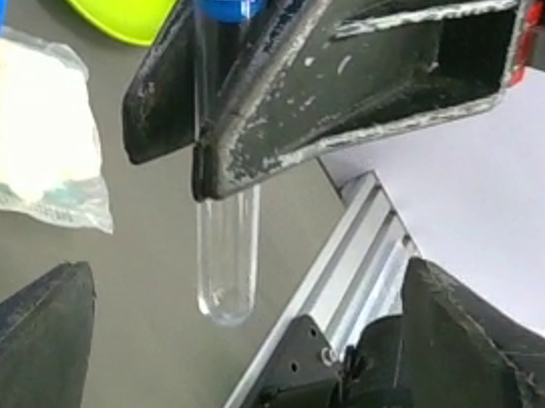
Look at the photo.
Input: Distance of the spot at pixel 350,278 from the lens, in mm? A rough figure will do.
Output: 665 mm.
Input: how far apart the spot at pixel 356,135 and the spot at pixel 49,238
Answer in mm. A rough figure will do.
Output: Roughly 307 mm.
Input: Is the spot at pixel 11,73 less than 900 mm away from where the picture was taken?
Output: yes
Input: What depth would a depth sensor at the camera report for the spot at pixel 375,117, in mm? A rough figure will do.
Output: 160 mm.
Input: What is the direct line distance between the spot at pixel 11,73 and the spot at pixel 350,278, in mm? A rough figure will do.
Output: About 353 mm.
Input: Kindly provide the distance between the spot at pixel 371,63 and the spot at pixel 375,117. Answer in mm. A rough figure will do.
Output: ~11 mm
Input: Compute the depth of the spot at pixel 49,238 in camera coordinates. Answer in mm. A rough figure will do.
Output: Roughly 427 mm from the viewpoint.
